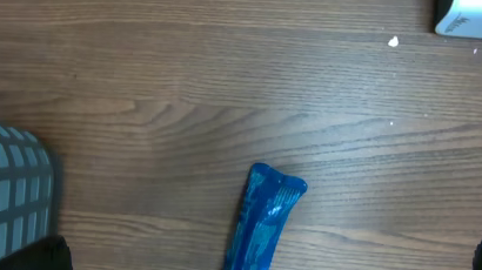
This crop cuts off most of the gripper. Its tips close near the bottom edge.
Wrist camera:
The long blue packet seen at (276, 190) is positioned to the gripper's right.
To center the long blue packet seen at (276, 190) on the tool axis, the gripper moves 1.0 cm to the right and 15.2 cm down.
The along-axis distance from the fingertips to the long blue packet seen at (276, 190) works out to 23.7 cm.
